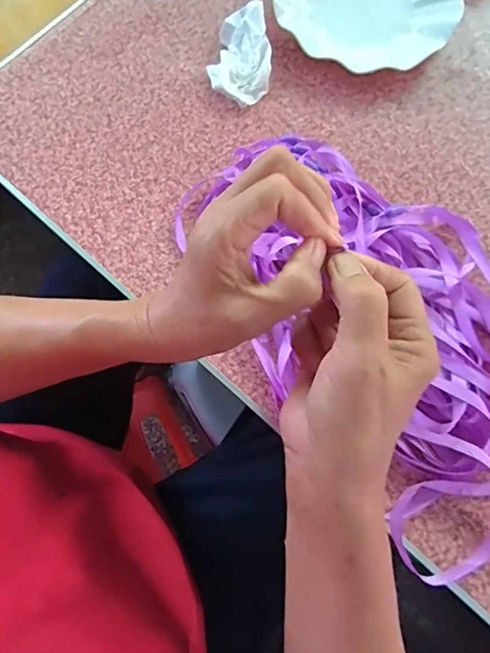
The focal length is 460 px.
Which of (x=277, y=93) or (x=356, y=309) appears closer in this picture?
(x=356, y=309)

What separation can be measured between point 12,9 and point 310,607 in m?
0.771

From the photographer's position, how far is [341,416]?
231mm

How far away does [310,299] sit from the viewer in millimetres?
234

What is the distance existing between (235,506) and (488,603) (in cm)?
21.3

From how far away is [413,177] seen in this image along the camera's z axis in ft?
1.376

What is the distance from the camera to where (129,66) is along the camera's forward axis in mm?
414

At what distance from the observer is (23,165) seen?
38.9 cm

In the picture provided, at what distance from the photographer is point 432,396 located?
36.8cm

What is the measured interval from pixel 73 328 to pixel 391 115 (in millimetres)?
354

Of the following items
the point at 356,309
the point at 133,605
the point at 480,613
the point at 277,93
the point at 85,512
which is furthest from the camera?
the point at 277,93

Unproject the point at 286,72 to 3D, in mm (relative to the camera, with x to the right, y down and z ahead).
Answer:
(41, -252, 425)

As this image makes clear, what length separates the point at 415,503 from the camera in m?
0.365

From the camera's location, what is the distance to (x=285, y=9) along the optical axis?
419 millimetres

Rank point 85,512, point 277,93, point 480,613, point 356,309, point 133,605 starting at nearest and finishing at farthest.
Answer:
point 356,309
point 133,605
point 85,512
point 480,613
point 277,93

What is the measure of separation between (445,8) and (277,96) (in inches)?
7.60

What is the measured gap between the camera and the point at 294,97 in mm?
422

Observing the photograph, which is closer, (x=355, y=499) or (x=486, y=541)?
(x=355, y=499)

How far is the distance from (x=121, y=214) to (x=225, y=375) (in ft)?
0.547

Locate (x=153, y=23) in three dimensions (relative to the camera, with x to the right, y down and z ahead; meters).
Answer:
(-0.094, -0.310, 0.423)

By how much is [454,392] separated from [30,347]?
0.301 metres

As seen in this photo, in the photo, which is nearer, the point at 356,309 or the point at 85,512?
the point at 356,309

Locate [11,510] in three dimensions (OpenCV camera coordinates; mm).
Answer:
(-131, 101, 261)
